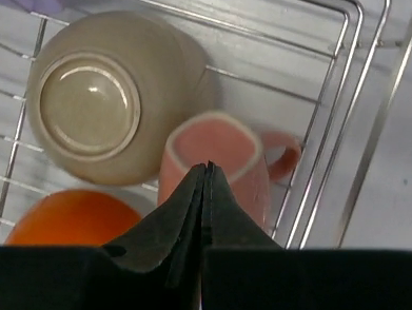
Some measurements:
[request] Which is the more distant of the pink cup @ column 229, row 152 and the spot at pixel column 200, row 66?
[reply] Probably the spot at pixel column 200, row 66.
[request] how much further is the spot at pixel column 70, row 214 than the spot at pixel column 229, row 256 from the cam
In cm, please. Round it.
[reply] 23 cm more distance.
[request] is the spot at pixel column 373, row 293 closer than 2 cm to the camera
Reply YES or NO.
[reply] NO.
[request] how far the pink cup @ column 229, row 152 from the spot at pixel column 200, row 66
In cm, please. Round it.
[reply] Roughly 8 cm in a straight line.
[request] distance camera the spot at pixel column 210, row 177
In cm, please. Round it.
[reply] I'd estimate 13 cm.
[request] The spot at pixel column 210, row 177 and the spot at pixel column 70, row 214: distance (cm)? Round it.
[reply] They're about 17 cm apart.
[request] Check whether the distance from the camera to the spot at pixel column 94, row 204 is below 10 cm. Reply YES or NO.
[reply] NO.
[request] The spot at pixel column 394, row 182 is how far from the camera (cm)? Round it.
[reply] That's 29 cm.
